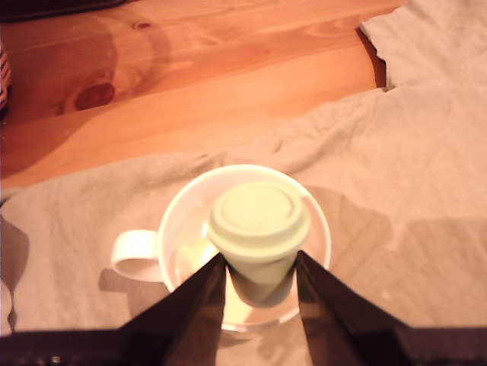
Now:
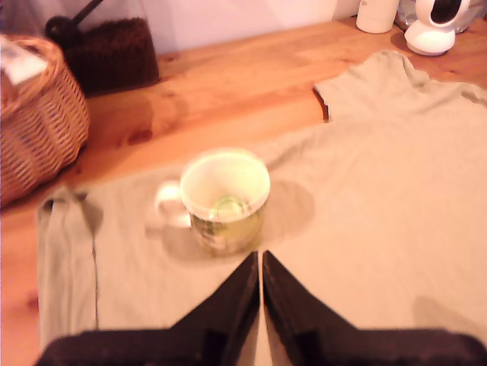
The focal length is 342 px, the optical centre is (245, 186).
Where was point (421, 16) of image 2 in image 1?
out of view
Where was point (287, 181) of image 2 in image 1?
[327, 189]
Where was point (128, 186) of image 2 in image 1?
[71, 193]
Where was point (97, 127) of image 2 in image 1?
[27, 75]
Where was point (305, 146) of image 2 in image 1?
[355, 131]
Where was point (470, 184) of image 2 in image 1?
out of view
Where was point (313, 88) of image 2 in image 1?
[358, 27]
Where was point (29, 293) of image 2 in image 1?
out of view
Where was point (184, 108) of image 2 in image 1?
[165, 50]
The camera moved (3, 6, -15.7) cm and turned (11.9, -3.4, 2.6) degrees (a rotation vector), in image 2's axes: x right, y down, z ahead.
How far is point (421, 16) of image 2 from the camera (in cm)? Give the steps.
In image 1: out of view, so can't triangulate
Depth ≈ 58.0 cm
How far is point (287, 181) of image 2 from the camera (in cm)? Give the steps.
In image 1: (327, 189)
Lens distortion: small
With the camera's turn undone = (327, 189) rotated by (-11.9, 3.4, -2.6) degrees = (353, 257)
Parallax in y = 257 − 181 = 76 px
Pixels from centre = 257 − 186 = 71 px
Depth = (focal length × move down − pixels from centre × move ahead) / parallax = (342 × 6 − 71 × (-15.7)) / 76 = (2052 − (-1114.7)) / 76 = 3166.7 / 76 = 41.7 cm
